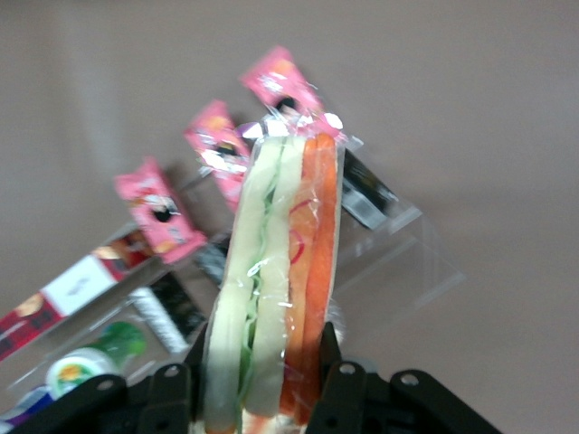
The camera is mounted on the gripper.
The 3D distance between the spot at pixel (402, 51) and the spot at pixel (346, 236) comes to 24.1 cm.
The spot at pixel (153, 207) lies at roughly 40.6 cm from the camera.
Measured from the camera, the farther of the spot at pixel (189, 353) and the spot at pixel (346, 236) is the spot at pixel (346, 236).
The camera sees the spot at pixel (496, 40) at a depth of 41.7 cm.
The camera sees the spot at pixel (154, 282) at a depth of 34.5 cm.
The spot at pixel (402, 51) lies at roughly 42.6 cm from the camera.
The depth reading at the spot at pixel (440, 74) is 42.6 cm.
